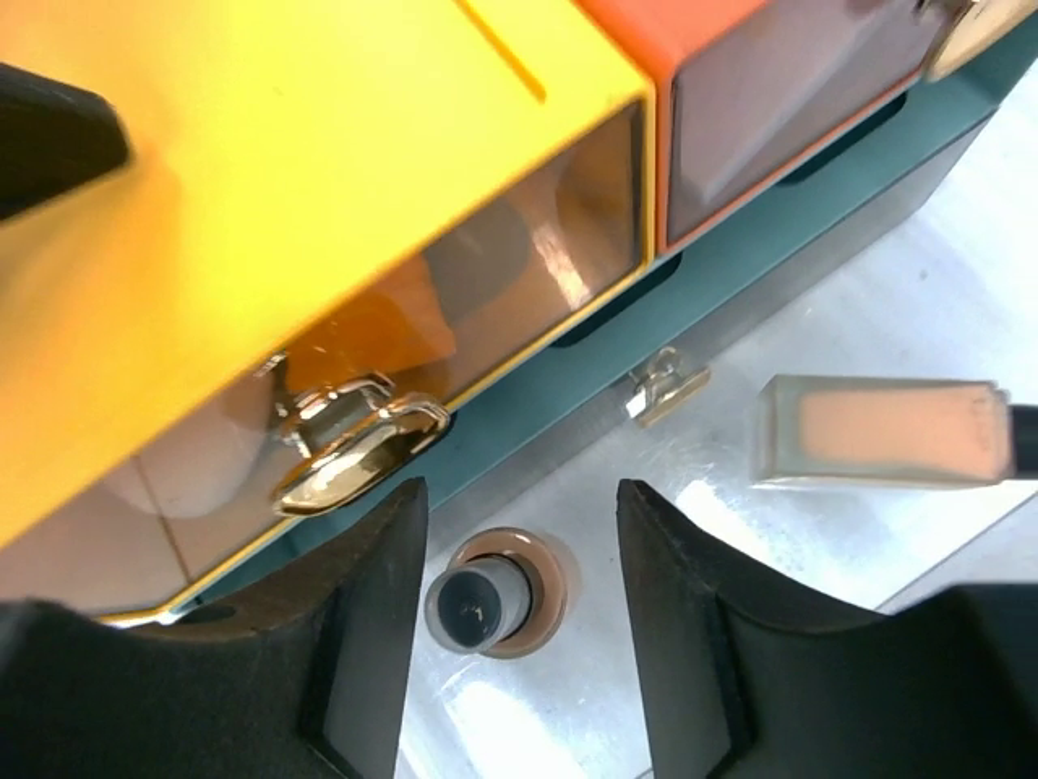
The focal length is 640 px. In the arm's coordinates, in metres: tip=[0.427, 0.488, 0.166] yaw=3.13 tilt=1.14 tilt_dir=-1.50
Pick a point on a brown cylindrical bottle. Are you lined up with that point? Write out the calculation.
Brown cylindrical bottle: pixel (495, 599)
Where the gripper would land, going straight down: (585, 539)
Error right in the picture ≈ -0.004 m
Error up in the picture ≈ -0.024 m
Picture right, in the arm's axes = (cos(yaw), sin(yaw)) = (cos(3.13), sin(3.13)) = (-1.000, 0.012)
Picture up, in the arm's axes = (-sin(yaw), cos(yaw)) = (-0.012, -1.000)
Move = error right * picture right + error up * picture up = -0.004 * (-1.000, 0.012) + (-0.024) * (-0.012, -1.000) = (0.004, 0.024) m
Target = tip + move = (0.427, 0.488) + (0.004, 0.024) = (0.431, 0.512) m
Length of the move = sqrt(0.004^2 + 0.024^2) = 0.024 m
Lined up (within 0.02 m)? 0.024 >= 0.02, so no
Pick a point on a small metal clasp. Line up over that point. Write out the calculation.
Small metal clasp: pixel (665, 388)
Where the gripper would land, going straight down: (585, 539)
Error right in the picture ≈ 0.041 m
Error up in the picture ≈ 0.057 m
Picture right, in the arm's axes = (cos(yaw), sin(yaw)) = (cos(3.13), sin(3.13)) = (-1.000, 0.012)
Picture up, in the arm's axes = (-sin(yaw), cos(yaw)) = (-0.012, -1.000)
Move = error right * picture right + error up * picture up = 0.041 * (-1.000, 0.012) + 0.057 * (-0.012, -1.000) = (-0.042, -0.057) m
Target = tip + move = (0.427, 0.488) + (-0.042, -0.057) = (0.385, 0.431) m
Length of the move = sqrt((-0.042)^2 + (-0.057)^2) = 0.071 m
Lined up before the move (within 0.02 m)? 0.071 >= 0.02, so no
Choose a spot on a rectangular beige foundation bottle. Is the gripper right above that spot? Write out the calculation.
Rectangular beige foundation bottle: pixel (884, 429)
Where the gripper would land, going straight down: (585, 539)
Error right in the picture ≈ 0.103 m
Error up in the picture ≈ 0.023 m
Picture right, in the arm's axes = (cos(yaw), sin(yaw)) = (cos(3.13), sin(3.13)) = (-1.000, 0.012)
Picture up, in the arm's axes = (-sin(yaw), cos(yaw)) = (-0.012, -1.000)
Move = error right * picture right + error up * picture up = 0.103 * (-1.000, 0.012) + 0.023 * (-0.012, -1.000) = (-0.103, -0.022) m
Target = tip + move = (0.427, 0.488) + (-0.103, -0.022) = (0.324, 0.466) m
Length of the move = sqrt((-0.103)^2 + (-0.022)^2) = 0.105 m
Lined up (within 0.02 m)? 0.105 >= 0.02, so no
